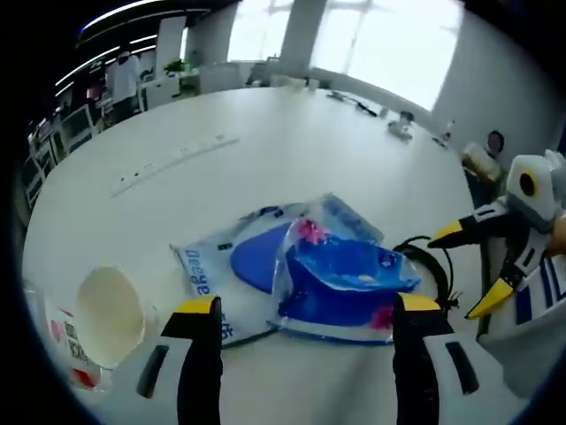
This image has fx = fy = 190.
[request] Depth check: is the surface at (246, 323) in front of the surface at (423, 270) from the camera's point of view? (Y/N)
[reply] Y
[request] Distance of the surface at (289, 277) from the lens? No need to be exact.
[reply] 14 cm
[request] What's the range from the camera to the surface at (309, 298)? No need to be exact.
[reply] 14 cm
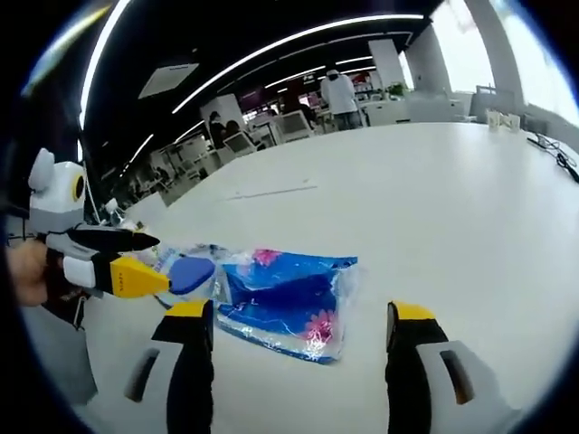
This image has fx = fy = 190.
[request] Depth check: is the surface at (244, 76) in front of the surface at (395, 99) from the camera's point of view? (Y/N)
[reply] N
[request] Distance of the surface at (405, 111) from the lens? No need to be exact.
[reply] 220 cm
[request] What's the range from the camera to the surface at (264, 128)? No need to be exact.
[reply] 339 cm
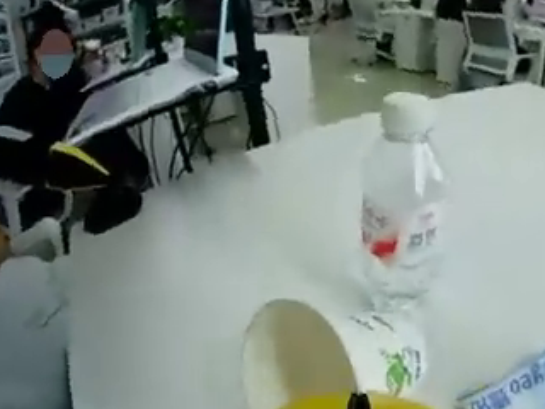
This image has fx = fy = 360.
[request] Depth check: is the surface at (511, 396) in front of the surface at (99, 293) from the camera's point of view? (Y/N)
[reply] Y
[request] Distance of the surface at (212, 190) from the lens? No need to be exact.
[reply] 52 cm
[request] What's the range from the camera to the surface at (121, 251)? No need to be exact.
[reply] 43 cm
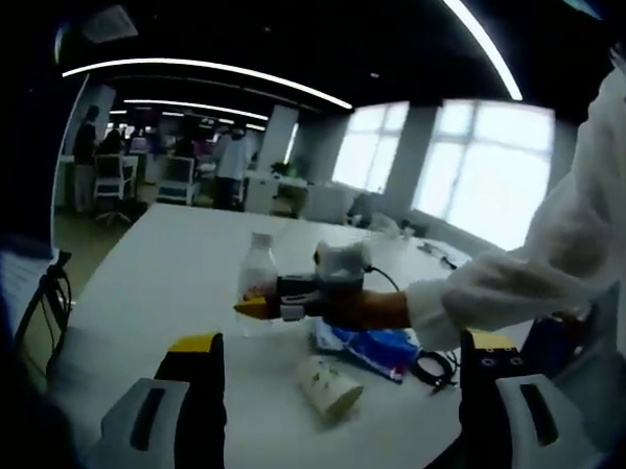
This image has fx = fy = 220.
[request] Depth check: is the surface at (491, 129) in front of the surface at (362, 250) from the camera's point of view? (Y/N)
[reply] N
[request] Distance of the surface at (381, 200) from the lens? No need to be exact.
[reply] 280 cm
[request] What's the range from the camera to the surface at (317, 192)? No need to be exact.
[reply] 229 cm
